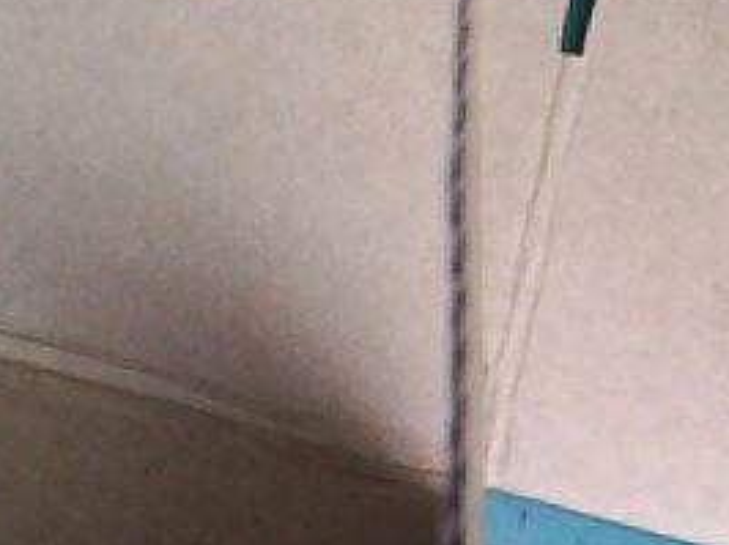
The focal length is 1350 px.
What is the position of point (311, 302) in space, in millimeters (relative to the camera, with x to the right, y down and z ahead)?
(-7, 4, 166)

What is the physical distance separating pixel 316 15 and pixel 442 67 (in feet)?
0.06

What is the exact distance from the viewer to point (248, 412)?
16.2 cm

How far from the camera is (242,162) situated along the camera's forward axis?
0.547 feet

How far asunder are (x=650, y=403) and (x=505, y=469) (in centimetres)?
2.3

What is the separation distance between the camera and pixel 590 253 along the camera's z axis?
0.583 feet

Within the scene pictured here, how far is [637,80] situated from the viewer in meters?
0.18

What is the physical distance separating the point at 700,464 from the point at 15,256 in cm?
9.1

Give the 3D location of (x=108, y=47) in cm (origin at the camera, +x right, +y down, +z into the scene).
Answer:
(-3.0, -2.7, 16.5)

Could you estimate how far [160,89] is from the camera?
0.17 m

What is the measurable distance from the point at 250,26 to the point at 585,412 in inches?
2.55

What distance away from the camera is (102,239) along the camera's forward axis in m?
0.16

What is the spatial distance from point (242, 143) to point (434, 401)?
0.04 metres

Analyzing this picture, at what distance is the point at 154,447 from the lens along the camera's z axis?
15.8 cm

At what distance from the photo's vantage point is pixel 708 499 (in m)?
0.18

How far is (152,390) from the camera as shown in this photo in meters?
0.16

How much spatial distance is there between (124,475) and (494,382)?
0.05 meters

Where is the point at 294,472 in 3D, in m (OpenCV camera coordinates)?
(-0.008, 0.024, 0.163)
